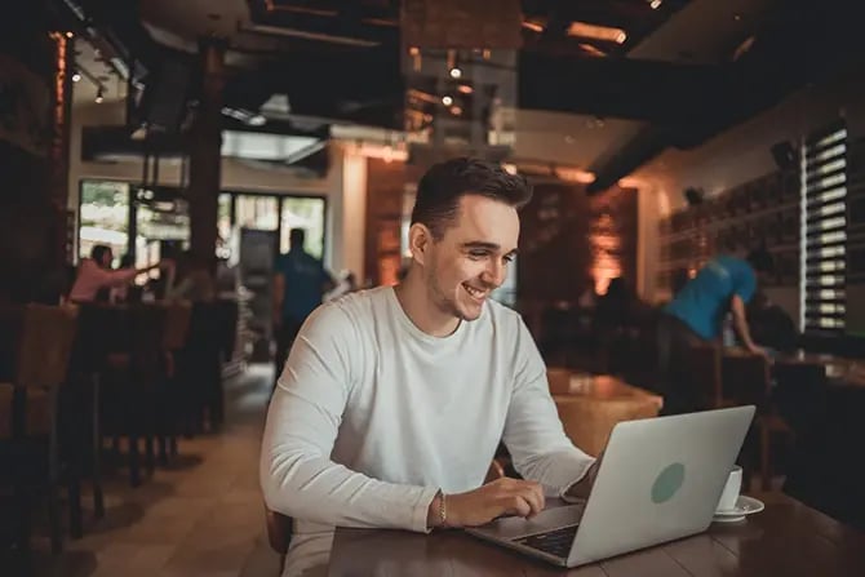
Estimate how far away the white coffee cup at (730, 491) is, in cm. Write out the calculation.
Edges: (738, 465), (723, 511)
Real size ≈ 8.0 cm
Apparent size = √((738 − 723)² + (511 − 465)²) = 48 px
Focal length ≈ 870 px
Depth = focal length × real size ÷ apparent size = 870 × 8.0 ÷ 48 = 145.0 cm
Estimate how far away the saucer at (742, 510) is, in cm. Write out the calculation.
Edges: (713, 520), (759, 500)
Real size ≈ 8.5 cm
Apparent size = √((759 − 713)² + (520 − 500)²) = 50 px
Depth = focal length × real size ÷ apparent size = 870 × 8.5 ÷ 50 = 147.9 cm
